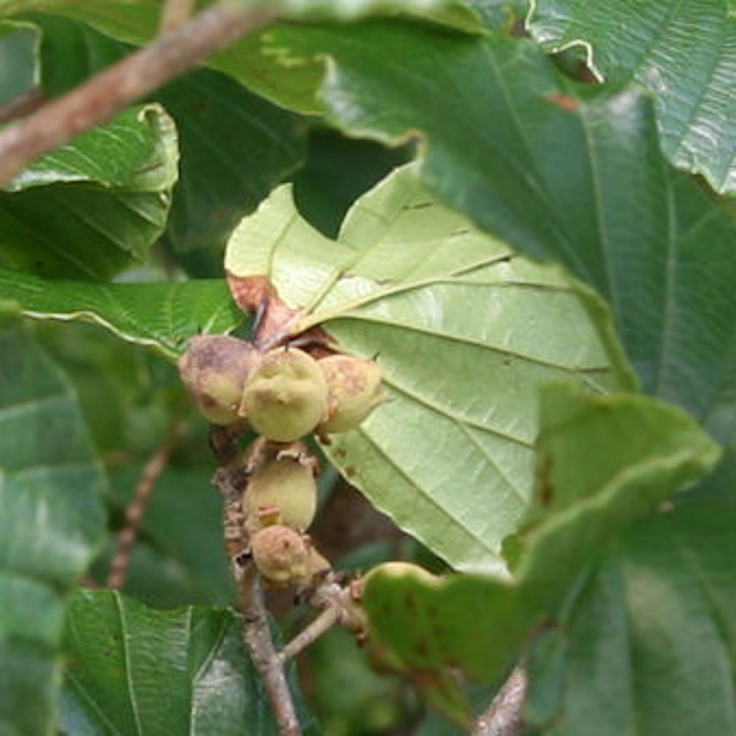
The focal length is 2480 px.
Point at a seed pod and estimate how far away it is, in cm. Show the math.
Position in the image: (218, 375)
Opposite edges: (216, 423), (218, 336)
Apparent size = √((218 − 216)² + (423 − 336)²) = 87 px
Actual size ≈ 1.2 cm
Distance from the camera = focal length × actual size / apparent size = 2480 × 1.2 / 87 = 34.2 cm
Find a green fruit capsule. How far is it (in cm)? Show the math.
Position in the image: (286, 395)
Opposite edges: (275, 440), (295, 349)
Apparent size = √((295 − 275)² + (440 − 349)²) = 93 px
Actual size ≈ 1.3 cm
Distance from the camera = focal length × actual size / apparent size = 2480 × 1.3 / 93 = 34.7 cm
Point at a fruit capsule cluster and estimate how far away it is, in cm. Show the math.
Position in the image: (281, 425)
Opposite edges: (271, 351), (297, 584)
Apparent size = √((297 − 271)² + (584 − 351)²) = 234 px
Actual size ≈ 3.2 cm
Distance from the camera = focal length × actual size / apparent size = 2480 × 3.2 / 234 = 33.9 cm
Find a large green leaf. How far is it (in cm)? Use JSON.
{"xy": [569, 197], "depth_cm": 31.6}
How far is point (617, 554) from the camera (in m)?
0.298
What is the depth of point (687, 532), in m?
0.301
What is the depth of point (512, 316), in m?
0.362
